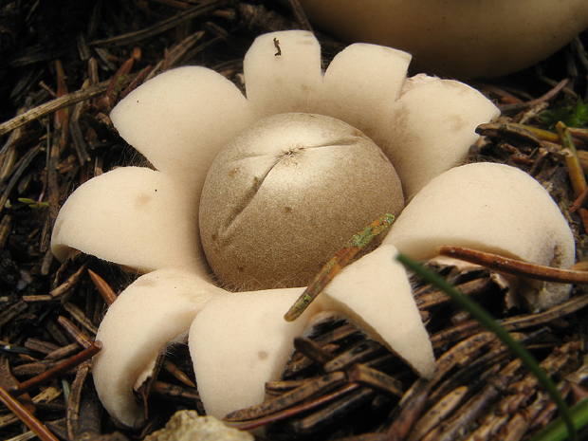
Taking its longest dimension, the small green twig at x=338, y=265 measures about 2 cm.
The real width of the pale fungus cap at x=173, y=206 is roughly 6 cm.
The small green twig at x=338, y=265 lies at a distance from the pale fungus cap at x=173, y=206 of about 3 cm.
